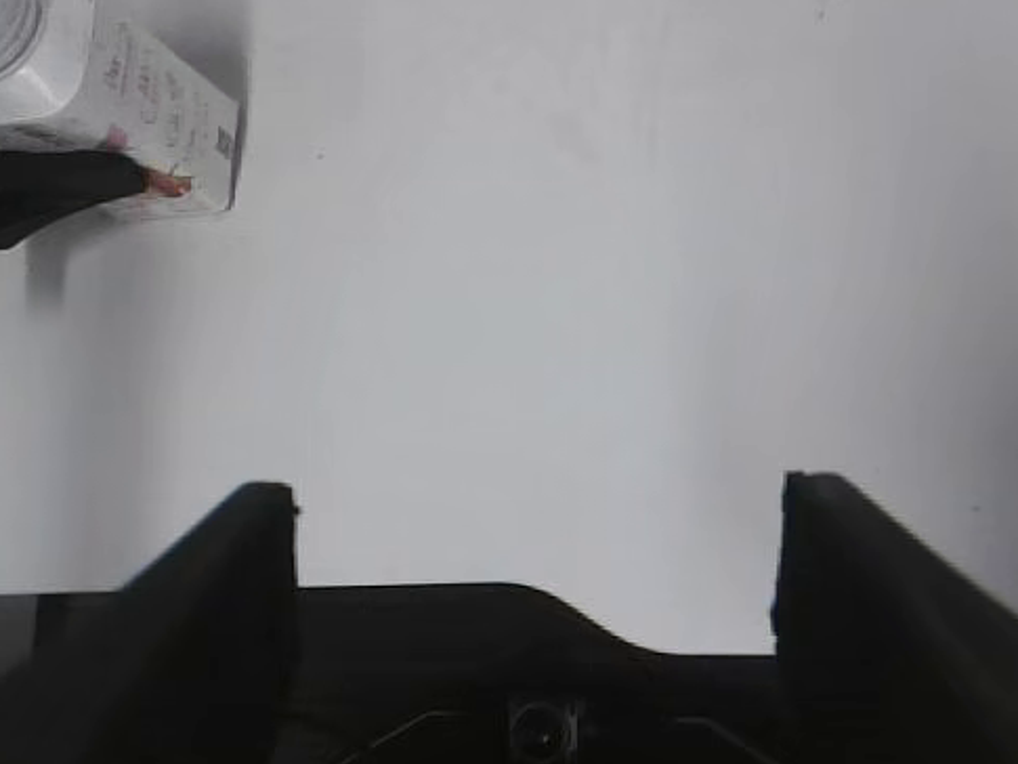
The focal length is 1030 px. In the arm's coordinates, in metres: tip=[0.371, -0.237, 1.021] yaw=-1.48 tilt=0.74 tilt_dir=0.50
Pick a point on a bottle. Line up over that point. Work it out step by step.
Bottle: pixel (124, 85)
Going straight down, the gripper lands at: (768, 576)
Offset right in the image ≈ -0.207 m
Offset up in the image ≈ 0.173 m
Image right, in the arm's axes = (cos(yaw), sin(yaw)) = (cos(-1.48), sin(-1.48)) = (0.091, -0.996)
Image up, in the arm's axes = (-sin(yaw), cos(yaw)) = (0.996, 0.091)
Move = offset right * image right + offset up * image up = -0.207 * (0.091, -0.996) + 0.173 * (0.996, 0.091) = (0.153, 0.222) m
New position = tip + move = (0.371, -0.237) + (0.153, 0.222) = (0.524, -0.015) m
Distance to move = sqrt(0.153^2 + 0.222^2) = 0.270 m
Lined up to begin with (within 0.02 m)? 0.270 >= 0.02, so no
